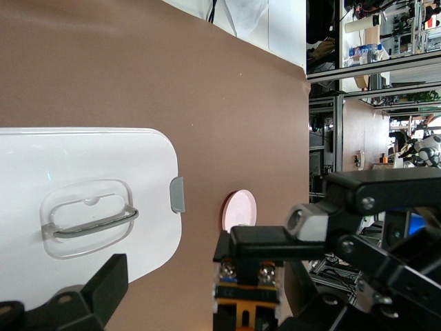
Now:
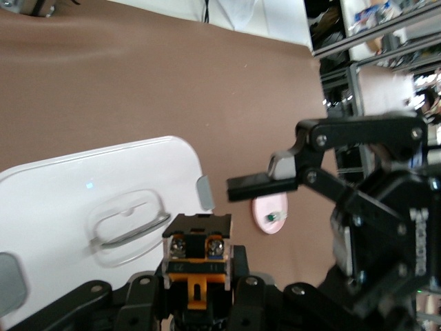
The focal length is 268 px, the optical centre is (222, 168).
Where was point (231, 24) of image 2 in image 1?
[234, 30]
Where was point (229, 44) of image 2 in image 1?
[229, 49]
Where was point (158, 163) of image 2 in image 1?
[135, 154]
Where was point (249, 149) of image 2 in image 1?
[229, 158]
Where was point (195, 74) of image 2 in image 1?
[189, 71]
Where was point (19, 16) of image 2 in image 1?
out of view
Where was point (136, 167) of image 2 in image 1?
[109, 155]
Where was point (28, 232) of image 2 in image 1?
out of view
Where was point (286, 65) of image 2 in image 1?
[280, 82]
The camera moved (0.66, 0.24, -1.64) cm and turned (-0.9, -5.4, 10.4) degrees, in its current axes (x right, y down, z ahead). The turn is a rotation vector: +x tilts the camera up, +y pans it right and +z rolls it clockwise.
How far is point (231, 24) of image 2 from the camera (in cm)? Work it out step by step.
Same point in image 1: (234, 30)
Lens distortion: small
Corrected for the turn = (234, 30) rotated by (0.9, 5.4, -10.4) degrees = (234, 22)
Shift in x = 234 − 231 = 3 px, too small to triangulate
Depth by eye ≈ 85.7 cm
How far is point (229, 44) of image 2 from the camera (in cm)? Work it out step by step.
Same point in image 1: (229, 49)
Lens distortion: small
Corrected for the turn = (229, 49) rotated by (0.9, 5.4, -10.4) degrees = (232, 42)
Shift in x = 232 − 229 = 3 px, too small to triangulate
Depth by eye ≈ 83.9 cm
